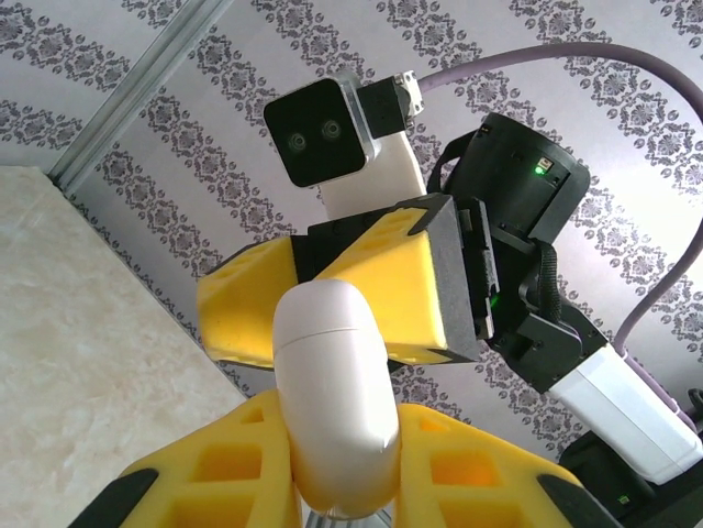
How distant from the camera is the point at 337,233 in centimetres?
19.6

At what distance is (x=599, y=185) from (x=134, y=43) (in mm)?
753

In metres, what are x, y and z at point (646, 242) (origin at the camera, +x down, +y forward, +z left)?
(-0.038, 0.653, -0.462)

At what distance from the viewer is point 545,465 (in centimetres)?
6.5

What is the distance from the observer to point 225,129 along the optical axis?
0.73 m

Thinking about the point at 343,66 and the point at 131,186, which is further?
the point at 131,186

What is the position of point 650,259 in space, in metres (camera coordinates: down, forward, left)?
(-0.013, 0.656, -0.471)

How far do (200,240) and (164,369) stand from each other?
246 mm

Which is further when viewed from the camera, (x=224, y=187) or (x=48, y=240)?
(x=224, y=187)

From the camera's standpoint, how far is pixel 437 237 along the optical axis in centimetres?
13.2

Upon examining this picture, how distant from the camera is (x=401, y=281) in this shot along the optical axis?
4.72 inches

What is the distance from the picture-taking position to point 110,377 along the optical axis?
534 millimetres

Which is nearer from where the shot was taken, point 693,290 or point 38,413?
point 38,413

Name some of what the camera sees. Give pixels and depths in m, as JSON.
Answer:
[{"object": "white case", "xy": [335, 408], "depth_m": 0.072}]

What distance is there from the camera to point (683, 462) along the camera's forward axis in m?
0.35

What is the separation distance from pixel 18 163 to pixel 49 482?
53.4cm

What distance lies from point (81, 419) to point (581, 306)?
2.320 feet

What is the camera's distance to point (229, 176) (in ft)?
2.44
